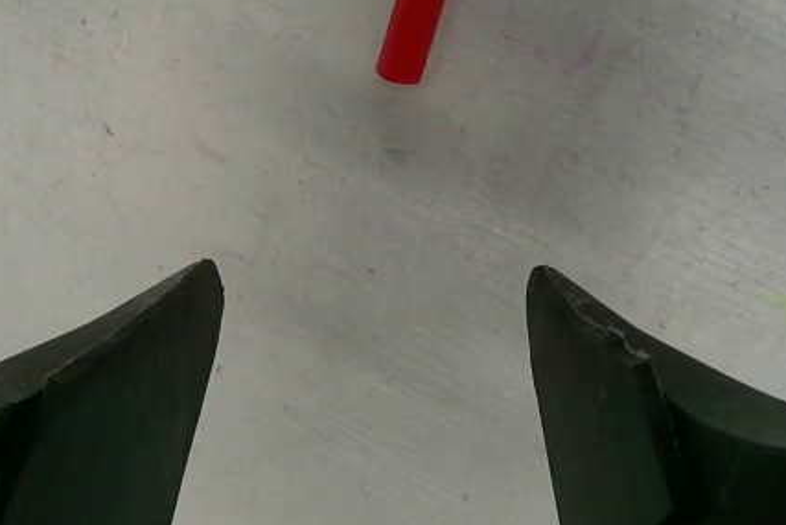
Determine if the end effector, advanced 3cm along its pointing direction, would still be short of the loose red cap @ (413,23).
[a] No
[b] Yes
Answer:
b
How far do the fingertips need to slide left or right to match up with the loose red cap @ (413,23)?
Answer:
right: 0.9cm
